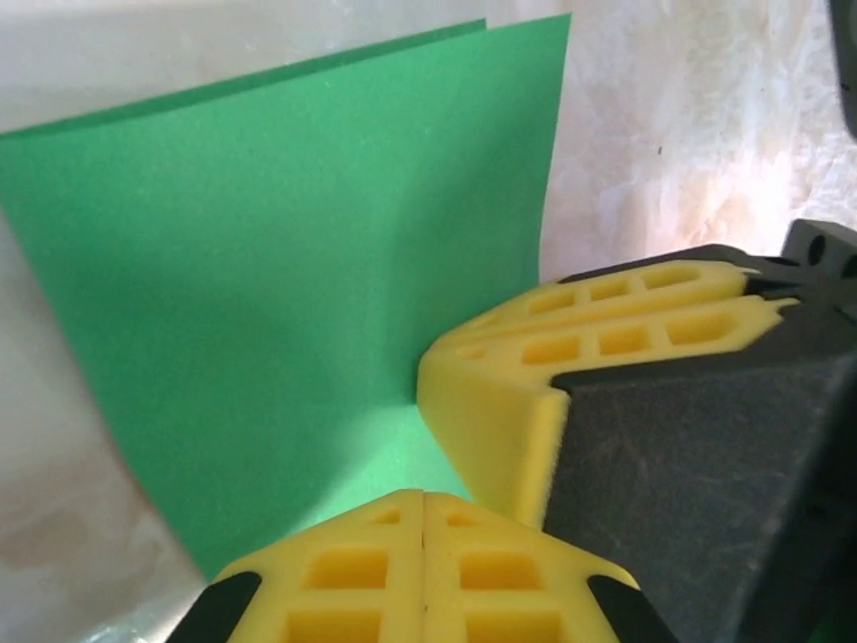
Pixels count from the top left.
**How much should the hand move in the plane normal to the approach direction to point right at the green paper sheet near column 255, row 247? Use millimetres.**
27 to the left, 47 up

